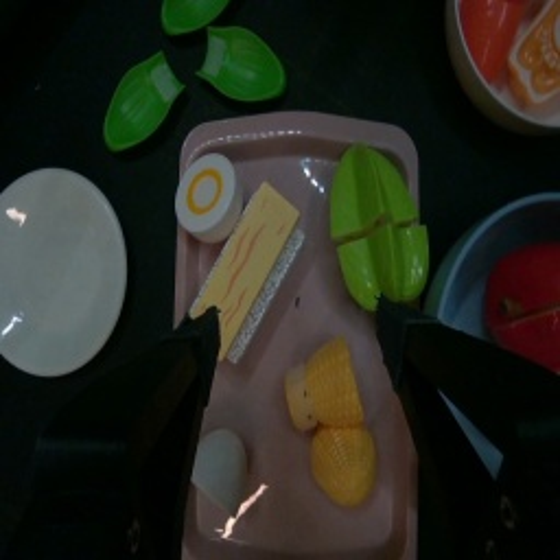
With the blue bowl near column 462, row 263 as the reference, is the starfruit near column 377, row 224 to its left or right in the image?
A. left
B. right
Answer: A
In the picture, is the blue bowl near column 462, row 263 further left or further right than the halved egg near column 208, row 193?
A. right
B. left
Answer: A
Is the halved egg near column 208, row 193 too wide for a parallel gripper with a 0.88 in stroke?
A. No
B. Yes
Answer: B
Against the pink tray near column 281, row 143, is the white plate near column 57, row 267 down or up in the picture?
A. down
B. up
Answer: A
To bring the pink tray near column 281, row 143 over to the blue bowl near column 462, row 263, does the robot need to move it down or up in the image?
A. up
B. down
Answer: B
